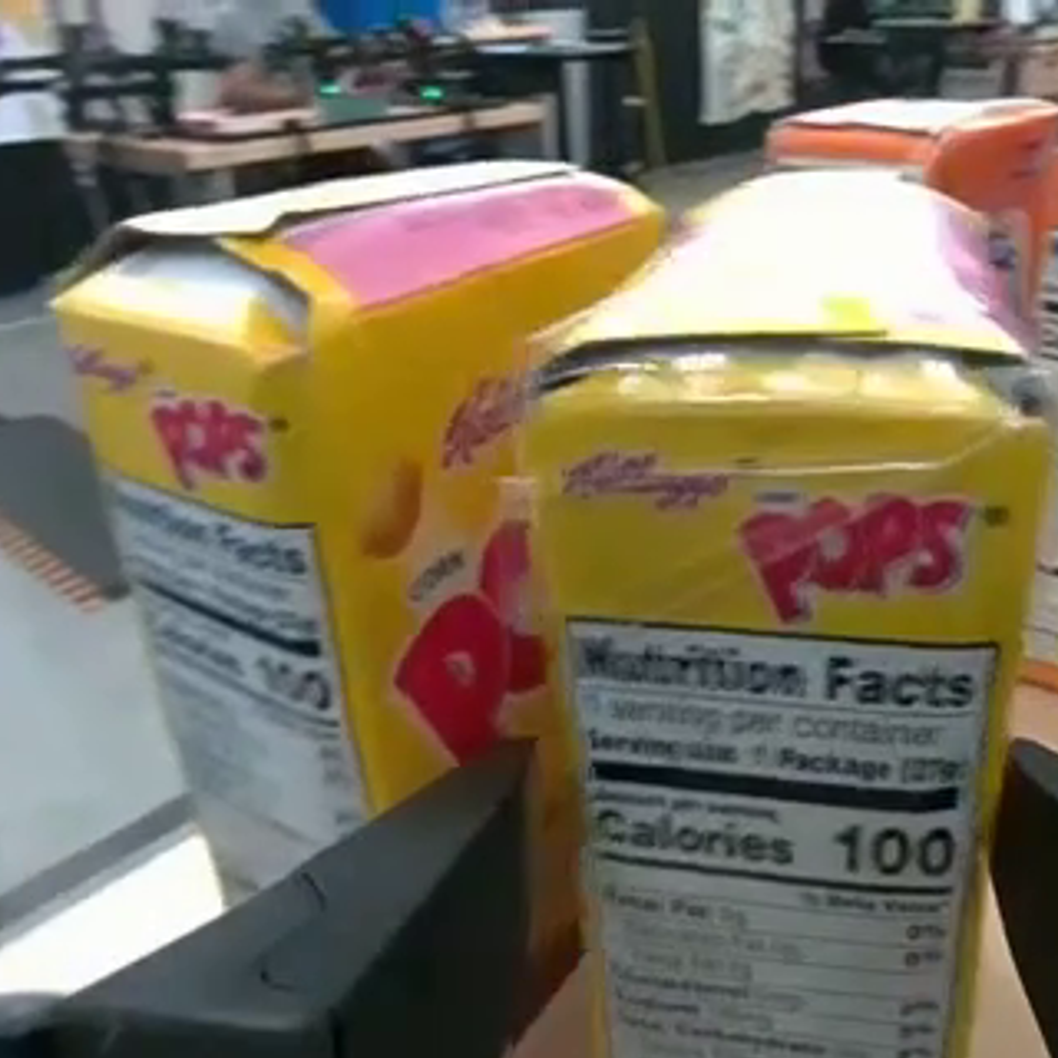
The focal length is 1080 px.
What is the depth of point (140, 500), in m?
0.122
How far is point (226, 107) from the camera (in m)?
3.086
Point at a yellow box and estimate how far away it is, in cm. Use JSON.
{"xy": [791, 441], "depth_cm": 7.9}
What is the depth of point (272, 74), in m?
3.186
